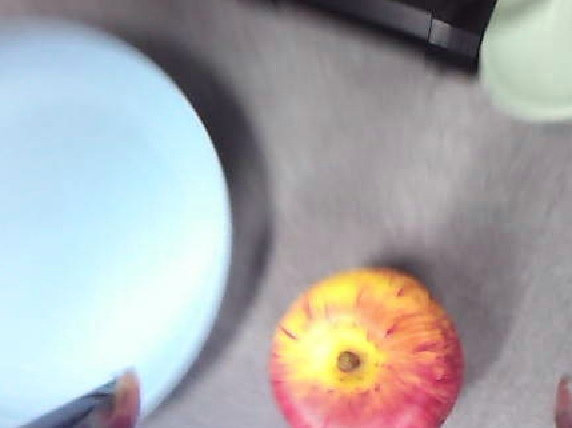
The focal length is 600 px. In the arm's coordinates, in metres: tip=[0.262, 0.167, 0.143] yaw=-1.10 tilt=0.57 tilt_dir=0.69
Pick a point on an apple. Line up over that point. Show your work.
Apple: at (368, 363)
Spot straight below the gripper: (377, 388)
Gap right in the picture: about -0.003 m
Gap up in the picture: about 0.008 m
Picture right, in the arm's axes = (cos(yaw), sin(yaw)) = (cos(-1.10), sin(-1.10)) = (0.454, -0.891)
Picture up, in the arm's axes = (-sin(yaw), cos(yaw)) = (0.891, 0.454)
Move = gap right * picture right + gap up * picture up = -0.003 * (0.454, -0.891) + 0.008 * (0.891, 0.454) = (0.006, 0.006) m
New position = tip + move = (0.262, 0.167) + (0.006, 0.006) = (0.268, 0.173) m
Distance to move = sqrt(0.006^2 + 0.006^2) = 0.008 m
Lined up already (within 0.02 m)? 0.008 < 0.02, so yes
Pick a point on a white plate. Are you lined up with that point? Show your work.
White plate: at (75, 208)
Spot straight below the gripper: (377, 388)
Gap right in the picture: about -0.151 m
Gap up in the picture: about 0.084 m
Picture right, in the arm's axes = (cos(yaw), sin(yaw)) = (cos(-1.10), sin(-1.10)) = (0.454, -0.891)
Picture up, in the arm's axes = (-sin(yaw), cos(yaw)) = (0.891, 0.454)
Move = gap right * picture right + gap up * picture up = -0.151 * (0.454, -0.891) + 0.084 * (0.891, 0.454) = (0.006, 0.173) m
New position = tip + move = (0.262, 0.167) + (0.006, 0.173) = (0.268, 0.340) m
Distance to move = sqrt(0.006^2 + 0.173^2) = 0.173 m
Lined up (within 0.02 m)? 0.173 >= 0.02, so no
